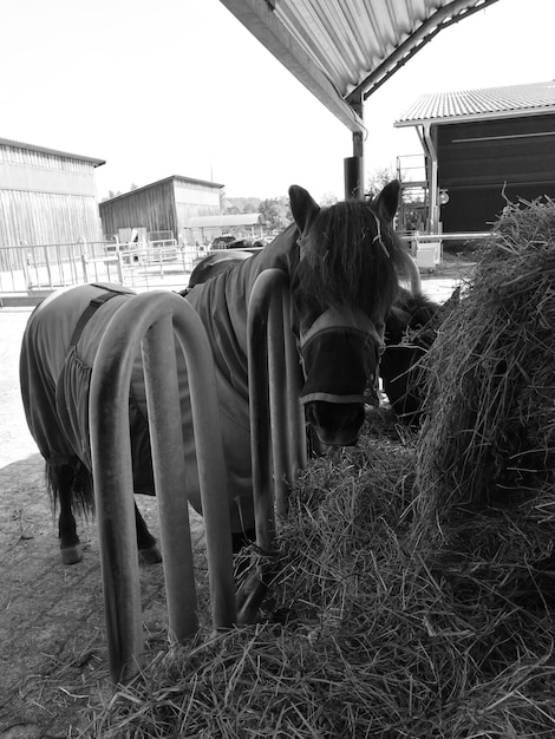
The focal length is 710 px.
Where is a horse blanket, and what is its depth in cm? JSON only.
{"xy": [77, 353], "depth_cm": 350.4}
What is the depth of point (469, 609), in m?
1.934
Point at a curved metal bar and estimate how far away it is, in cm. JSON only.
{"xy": [168, 471], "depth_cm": 199.3}
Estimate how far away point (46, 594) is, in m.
3.906
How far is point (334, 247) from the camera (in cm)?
251.4
